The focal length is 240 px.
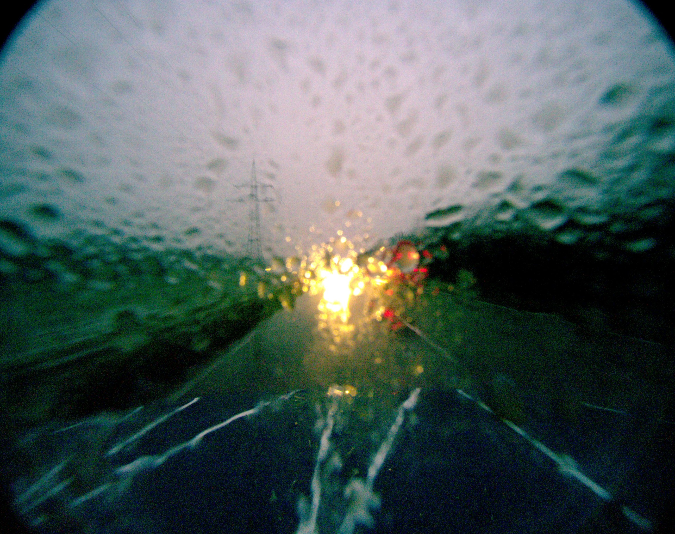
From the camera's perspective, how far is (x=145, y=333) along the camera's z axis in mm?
11180

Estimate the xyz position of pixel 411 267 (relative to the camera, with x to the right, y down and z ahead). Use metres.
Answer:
(3.43, -0.10, 11.22)

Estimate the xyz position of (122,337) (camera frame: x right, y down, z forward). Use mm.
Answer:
(-9694, 3015, 10593)

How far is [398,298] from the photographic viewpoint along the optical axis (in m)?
11.4

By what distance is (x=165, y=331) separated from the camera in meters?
11.1

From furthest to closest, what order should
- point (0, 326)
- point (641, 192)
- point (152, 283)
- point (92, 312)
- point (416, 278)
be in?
point (152, 283) > point (92, 312) > point (0, 326) > point (641, 192) > point (416, 278)

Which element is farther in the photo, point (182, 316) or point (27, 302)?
point (27, 302)

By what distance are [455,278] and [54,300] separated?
41009 millimetres

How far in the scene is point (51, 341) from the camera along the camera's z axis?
10860 millimetres

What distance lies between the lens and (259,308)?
31.4 ft

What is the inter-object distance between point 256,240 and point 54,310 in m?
46.8

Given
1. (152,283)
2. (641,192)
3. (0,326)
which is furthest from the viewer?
(152,283)

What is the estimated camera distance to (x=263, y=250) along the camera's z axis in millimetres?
67428

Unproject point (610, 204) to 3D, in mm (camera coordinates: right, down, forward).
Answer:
(12867, -3100, 11214)

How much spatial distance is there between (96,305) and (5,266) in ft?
239

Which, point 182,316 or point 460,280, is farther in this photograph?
point 460,280

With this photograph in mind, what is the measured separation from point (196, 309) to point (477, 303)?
18156mm

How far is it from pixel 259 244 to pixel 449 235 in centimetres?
5293

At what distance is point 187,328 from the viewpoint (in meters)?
11.9

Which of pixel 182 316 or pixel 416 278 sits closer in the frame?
pixel 416 278

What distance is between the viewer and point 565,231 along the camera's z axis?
1450 centimetres

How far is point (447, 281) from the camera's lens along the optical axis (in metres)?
21.8

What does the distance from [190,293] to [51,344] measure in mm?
20751
